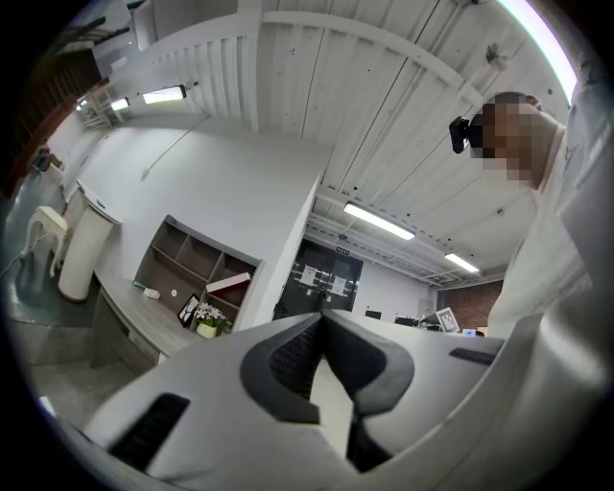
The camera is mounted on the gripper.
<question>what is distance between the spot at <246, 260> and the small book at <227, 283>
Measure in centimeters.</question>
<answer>18.8 centimeters.</answer>
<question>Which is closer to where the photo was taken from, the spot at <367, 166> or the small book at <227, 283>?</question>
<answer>The small book at <227, 283>.</answer>
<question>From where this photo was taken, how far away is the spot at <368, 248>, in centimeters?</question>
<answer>337.3 centimeters.</answer>
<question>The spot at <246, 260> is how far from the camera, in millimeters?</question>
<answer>862 millimeters.</answer>
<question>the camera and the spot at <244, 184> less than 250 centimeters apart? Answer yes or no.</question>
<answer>Yes.</answer>
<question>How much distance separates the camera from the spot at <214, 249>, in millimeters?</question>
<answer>908 millimeters.</answer>
